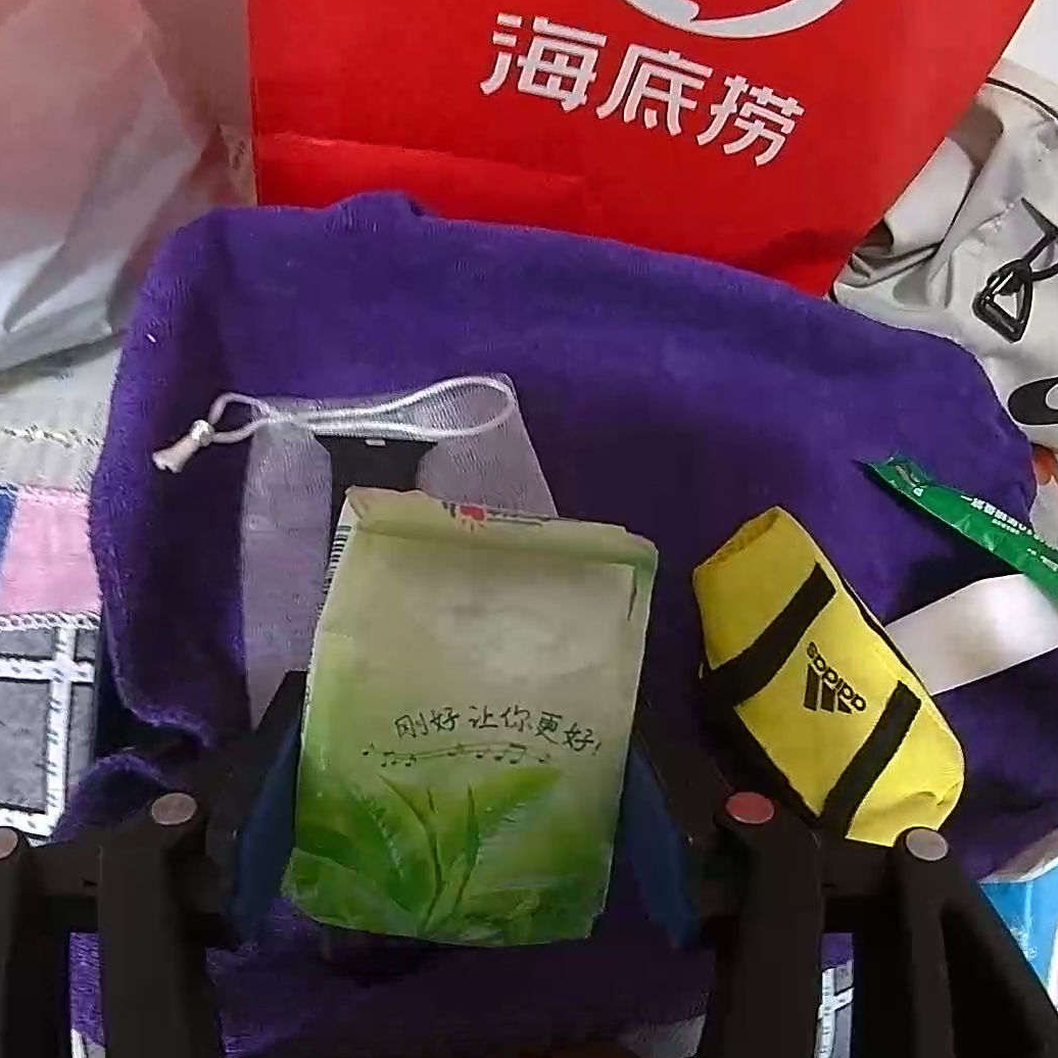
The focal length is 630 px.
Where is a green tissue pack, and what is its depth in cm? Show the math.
Location: (479, 640)
Edges: (307, 699), (627, 746)
Apparent size = sqrt((627 - 307)**2 + (746 - 699)**2) = 323 px
True size ~ 5.1 cm
Depth = focal length * true size / apparent size = 630 * 5.1 / 323 = 9.9 cm
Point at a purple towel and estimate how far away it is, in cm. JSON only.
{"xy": [688, 396], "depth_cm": 20.4}
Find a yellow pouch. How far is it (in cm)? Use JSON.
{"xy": [803, 664], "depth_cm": 14.9}
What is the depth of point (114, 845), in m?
0.07
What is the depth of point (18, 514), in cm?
14.5
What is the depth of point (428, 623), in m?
0.10
